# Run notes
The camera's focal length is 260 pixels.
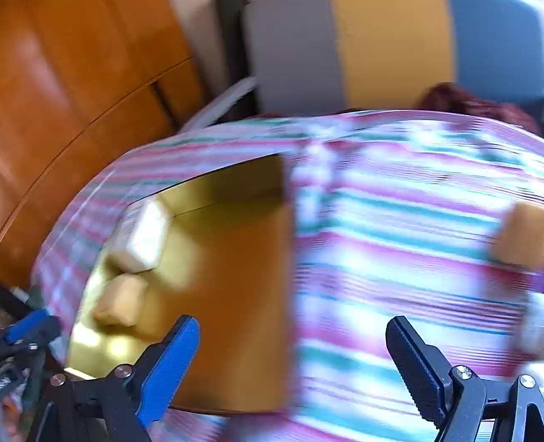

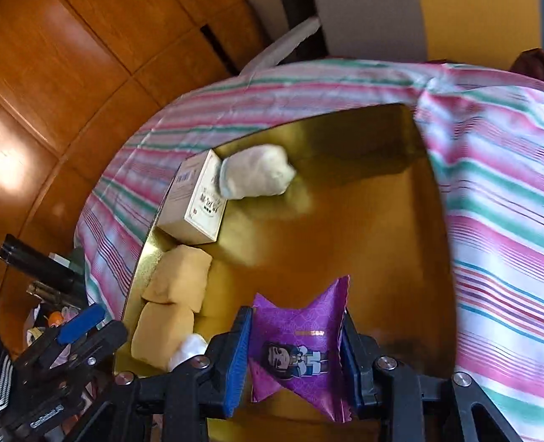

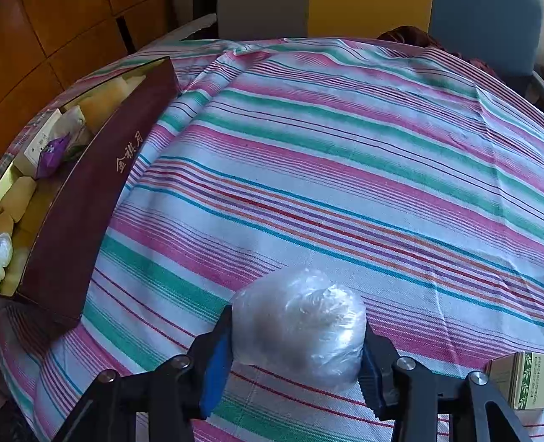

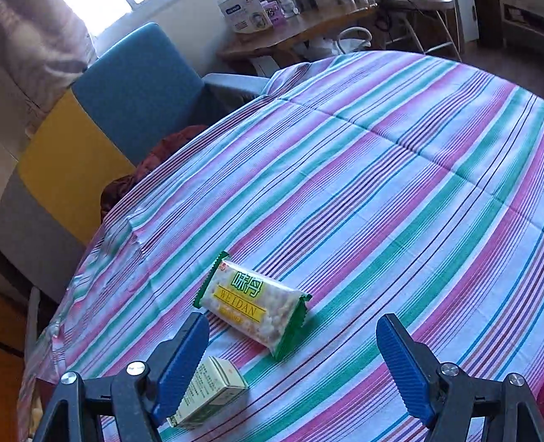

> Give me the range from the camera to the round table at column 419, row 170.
Around 222 millimetres.
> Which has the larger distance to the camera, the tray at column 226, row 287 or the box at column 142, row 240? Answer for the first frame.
The box.
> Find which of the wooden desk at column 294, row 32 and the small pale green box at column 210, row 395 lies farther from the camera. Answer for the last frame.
The wooden desk.
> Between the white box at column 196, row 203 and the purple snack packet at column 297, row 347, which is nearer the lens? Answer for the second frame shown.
The purple snack packet.
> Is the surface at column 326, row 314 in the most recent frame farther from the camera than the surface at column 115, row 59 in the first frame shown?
No.
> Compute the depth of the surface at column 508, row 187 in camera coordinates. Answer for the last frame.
Around 162 millimetres.
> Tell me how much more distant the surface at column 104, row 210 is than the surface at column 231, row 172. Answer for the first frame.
Around 205 millimetres.
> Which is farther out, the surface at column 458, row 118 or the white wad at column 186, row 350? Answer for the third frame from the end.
The surface at column 458, row 118.
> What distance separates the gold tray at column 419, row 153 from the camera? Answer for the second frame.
Around 209 millimetres.
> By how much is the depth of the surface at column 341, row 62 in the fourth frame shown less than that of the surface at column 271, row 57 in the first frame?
422 millimetres.
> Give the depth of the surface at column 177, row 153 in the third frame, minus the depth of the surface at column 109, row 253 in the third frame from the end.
-217 millimetres.
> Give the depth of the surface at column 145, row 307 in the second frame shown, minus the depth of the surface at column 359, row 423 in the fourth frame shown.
107 millimetres.
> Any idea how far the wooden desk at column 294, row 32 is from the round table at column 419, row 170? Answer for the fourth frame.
Around 740 millimetres.
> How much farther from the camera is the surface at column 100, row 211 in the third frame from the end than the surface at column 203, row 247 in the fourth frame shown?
260 millimetres.
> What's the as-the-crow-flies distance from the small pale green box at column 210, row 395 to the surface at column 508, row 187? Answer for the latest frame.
Around 311 millimetres.
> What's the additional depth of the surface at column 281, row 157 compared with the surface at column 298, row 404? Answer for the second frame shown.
Around 102 millimetres.
